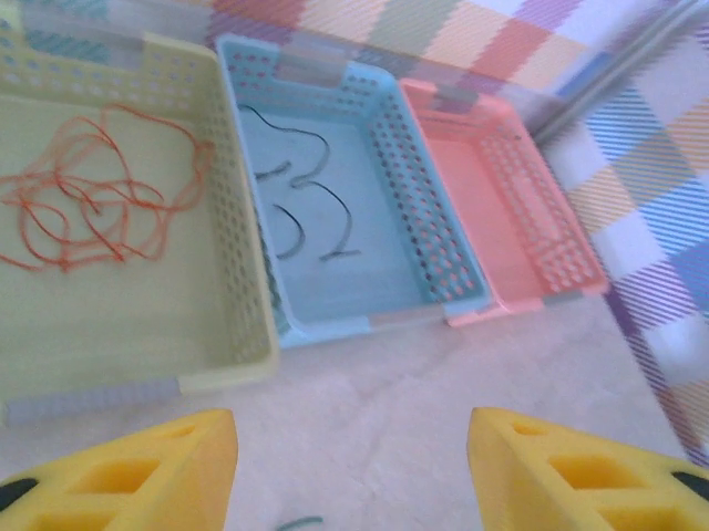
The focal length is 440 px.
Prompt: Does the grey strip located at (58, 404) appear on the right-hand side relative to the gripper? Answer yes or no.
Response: no

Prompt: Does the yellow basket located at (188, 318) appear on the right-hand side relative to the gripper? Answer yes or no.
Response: no

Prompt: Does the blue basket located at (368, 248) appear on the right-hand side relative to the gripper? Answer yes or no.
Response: yes

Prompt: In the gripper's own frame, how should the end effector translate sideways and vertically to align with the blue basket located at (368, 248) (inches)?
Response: 0.9 in right / 4.6 in down

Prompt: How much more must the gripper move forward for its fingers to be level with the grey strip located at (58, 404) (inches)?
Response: 3.8 in

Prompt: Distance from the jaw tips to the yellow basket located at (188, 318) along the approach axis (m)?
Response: 0.227 m

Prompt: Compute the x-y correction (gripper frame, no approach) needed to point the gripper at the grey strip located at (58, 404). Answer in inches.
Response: 5.8 in left / 3.3 in down

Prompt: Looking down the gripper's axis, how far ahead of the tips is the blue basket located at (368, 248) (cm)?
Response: 36.3 cm

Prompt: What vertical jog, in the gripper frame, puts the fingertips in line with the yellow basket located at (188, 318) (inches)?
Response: 4.6 in down

